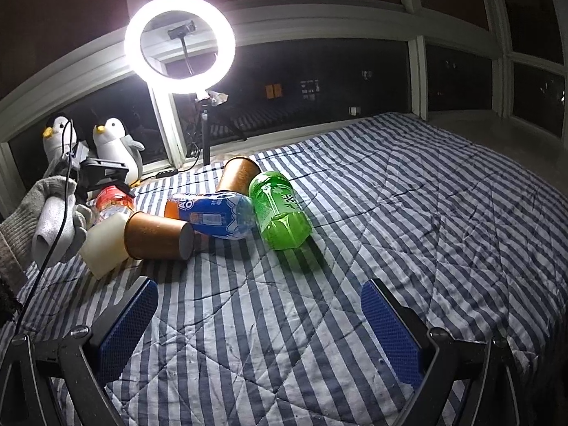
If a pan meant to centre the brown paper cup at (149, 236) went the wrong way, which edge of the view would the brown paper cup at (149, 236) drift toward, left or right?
left
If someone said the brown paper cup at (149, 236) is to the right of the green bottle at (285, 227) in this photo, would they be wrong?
yes
